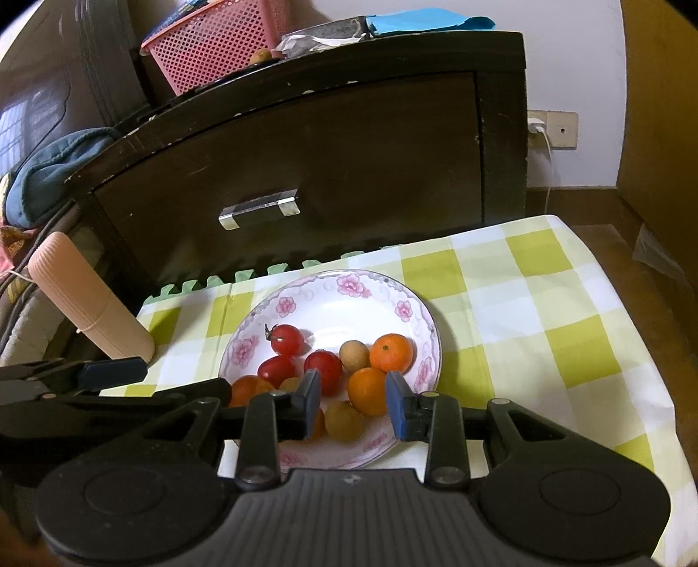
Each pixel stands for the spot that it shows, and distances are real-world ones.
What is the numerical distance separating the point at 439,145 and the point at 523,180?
0.093 metres

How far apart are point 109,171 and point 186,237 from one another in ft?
0.446

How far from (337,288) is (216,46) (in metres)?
0.439

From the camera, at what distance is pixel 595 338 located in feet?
0.695

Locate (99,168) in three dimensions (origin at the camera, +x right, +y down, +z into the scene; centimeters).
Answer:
(-30.2, -16.2, 27.6)

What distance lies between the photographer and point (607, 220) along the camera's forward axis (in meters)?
0.671

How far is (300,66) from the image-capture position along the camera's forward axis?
0.213 m

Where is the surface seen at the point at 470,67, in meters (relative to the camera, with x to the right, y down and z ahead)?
(0.097, -0.193, 0.201)

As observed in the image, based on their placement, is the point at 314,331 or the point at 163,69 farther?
the point at 163,69

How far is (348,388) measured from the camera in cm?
22.7

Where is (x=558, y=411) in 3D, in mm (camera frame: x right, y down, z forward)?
(150, 79, 193)

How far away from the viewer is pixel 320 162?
28.4 centimetres

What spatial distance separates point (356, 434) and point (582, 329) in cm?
20.2

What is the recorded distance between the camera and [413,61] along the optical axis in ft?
0.673

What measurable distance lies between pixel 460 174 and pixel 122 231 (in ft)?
1.375

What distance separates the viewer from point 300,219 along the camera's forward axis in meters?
0.334

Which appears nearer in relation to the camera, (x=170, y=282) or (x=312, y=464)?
(x=312, y=464)

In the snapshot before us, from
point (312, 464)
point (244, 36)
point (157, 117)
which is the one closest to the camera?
point (312, 464)

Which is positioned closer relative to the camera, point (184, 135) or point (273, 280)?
point (184, 135)

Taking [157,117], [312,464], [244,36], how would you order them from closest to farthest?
1. [312,464]
2. [157,117]
3. [244,36]

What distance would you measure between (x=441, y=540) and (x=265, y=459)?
1.56 inches

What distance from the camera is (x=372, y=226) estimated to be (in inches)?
13.20

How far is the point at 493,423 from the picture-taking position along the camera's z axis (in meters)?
0.077
